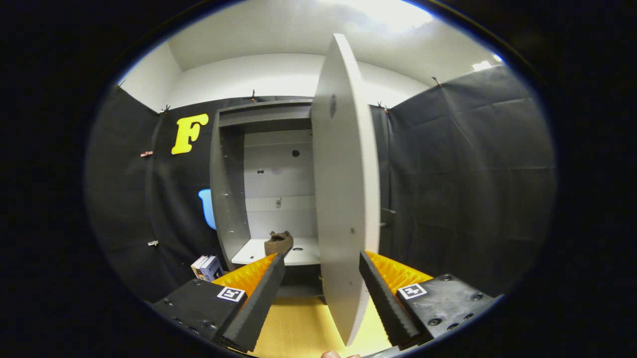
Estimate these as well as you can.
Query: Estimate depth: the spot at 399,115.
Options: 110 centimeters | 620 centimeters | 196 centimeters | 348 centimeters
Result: 110 centimeters
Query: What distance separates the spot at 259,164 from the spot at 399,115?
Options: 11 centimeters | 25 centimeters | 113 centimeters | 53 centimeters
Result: 113 centimeters
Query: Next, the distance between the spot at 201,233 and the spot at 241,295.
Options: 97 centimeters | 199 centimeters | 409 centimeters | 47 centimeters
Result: 97 centimeters
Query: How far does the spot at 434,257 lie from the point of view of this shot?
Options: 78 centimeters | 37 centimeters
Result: 78 centimeters
